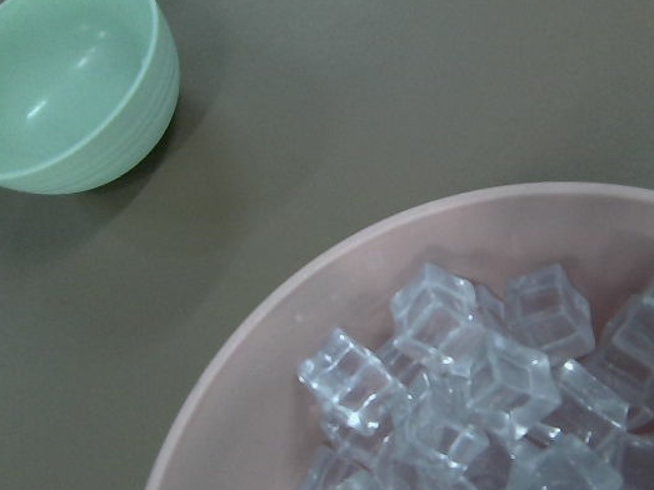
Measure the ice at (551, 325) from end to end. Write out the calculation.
Actual size ~ 2.7 cm
Edges: (531, 272), (564, 357)
Apparent size = sqrt((564 - 531)**2 + (357 - 272)**2) = 91 px
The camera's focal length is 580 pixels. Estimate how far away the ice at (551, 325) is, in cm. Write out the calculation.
Distance = focal length * actual size / apparent size = 580 * 2.7 / 91 = 17.2 cm
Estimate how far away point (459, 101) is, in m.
0.289
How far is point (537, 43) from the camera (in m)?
0.290
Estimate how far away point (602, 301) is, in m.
0.171
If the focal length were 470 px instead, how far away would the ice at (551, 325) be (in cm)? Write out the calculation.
Distance = focal length * actual size / apparent size = 470 * 2.7 / 91 = 13.9 cm
